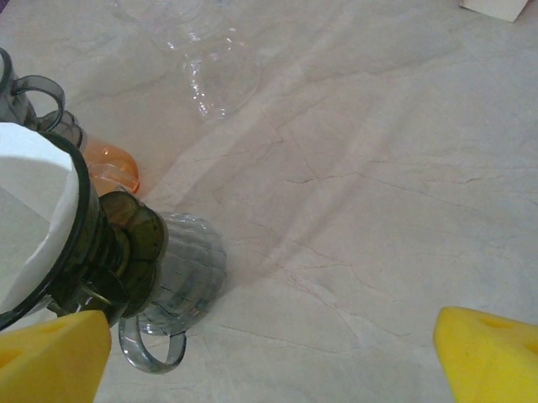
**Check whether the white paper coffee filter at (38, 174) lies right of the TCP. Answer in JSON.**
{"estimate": false}

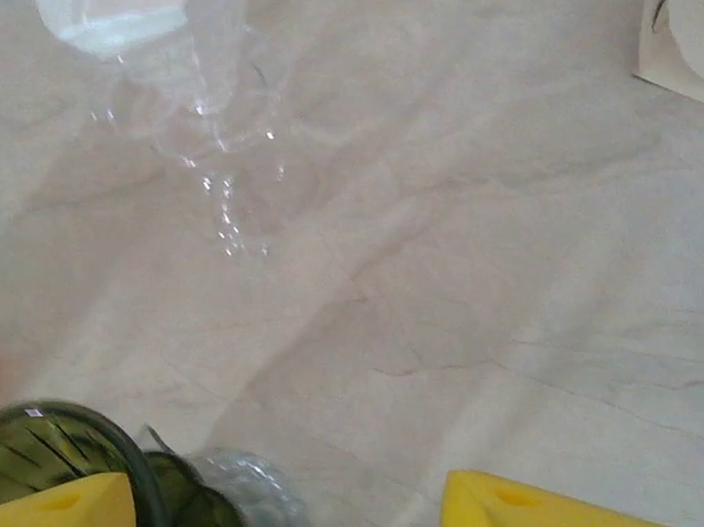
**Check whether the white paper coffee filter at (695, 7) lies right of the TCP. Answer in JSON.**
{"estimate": true}

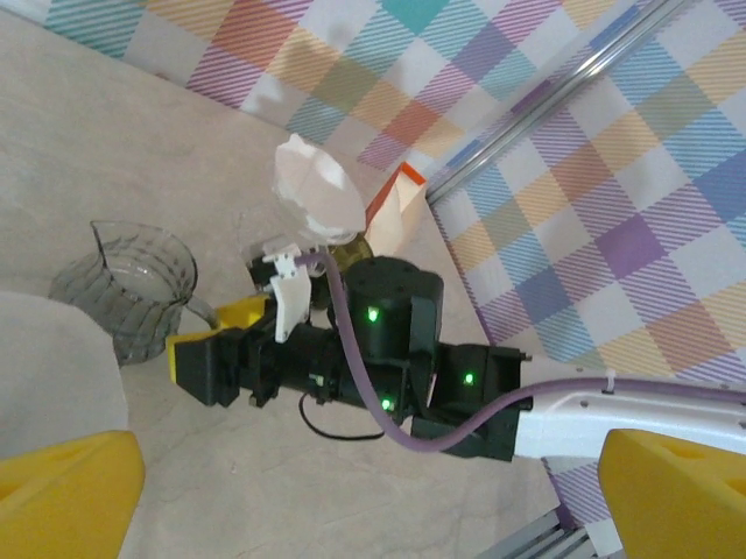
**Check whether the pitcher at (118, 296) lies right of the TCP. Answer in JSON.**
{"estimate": false}

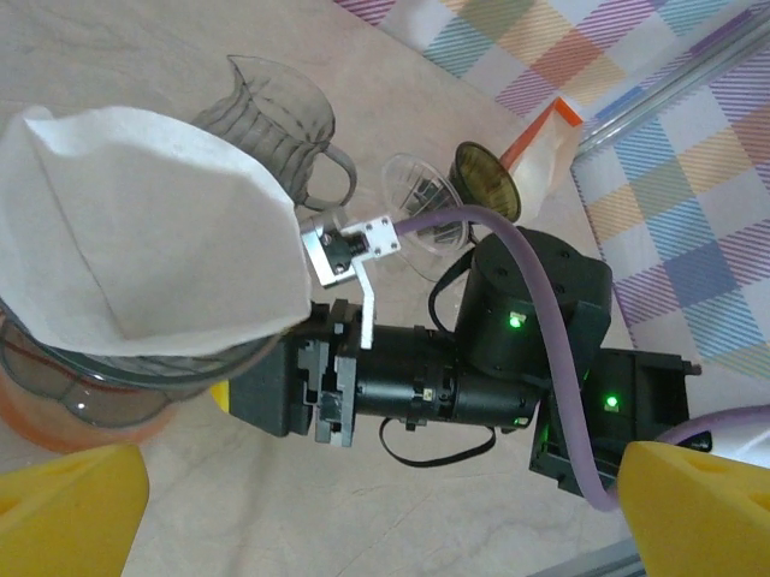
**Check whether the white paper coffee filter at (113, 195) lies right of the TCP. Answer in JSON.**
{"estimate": false}

